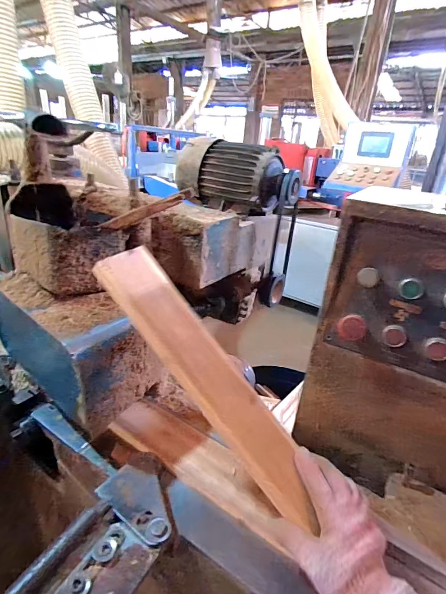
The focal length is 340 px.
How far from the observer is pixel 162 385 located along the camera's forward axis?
2.235ft

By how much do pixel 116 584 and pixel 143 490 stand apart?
0.365 ft

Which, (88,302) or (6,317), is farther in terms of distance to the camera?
(6,317)

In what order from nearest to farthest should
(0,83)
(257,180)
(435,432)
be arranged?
(435,432) < (257,180) < (0,83)

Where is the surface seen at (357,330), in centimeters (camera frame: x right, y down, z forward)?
(19.4, 4.9, 48.5)

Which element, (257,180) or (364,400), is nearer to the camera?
(364,400)

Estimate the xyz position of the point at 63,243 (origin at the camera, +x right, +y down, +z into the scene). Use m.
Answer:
(-0.241, -0.081, 0.508)

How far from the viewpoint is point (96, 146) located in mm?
1433

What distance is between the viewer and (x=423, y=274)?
0.462 meters

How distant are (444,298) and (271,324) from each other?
2.490m

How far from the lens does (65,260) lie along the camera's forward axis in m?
0.521

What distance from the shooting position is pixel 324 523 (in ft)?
1.298

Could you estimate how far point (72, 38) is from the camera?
142.9 cm

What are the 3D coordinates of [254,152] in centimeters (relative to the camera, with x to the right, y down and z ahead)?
(7.6, -34.3, 80.1)

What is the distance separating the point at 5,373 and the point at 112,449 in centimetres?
30.3

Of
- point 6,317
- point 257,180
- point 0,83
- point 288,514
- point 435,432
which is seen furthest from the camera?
point 0,83

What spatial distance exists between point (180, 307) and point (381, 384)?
33.5 cm

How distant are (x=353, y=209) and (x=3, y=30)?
1.587 metres

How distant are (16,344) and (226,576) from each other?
1.837 feet

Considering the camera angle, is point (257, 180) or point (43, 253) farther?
point (257, 180)

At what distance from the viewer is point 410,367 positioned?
49.6 centimetres

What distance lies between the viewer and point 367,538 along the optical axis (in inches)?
15.17

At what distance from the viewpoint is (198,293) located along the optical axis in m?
0.858
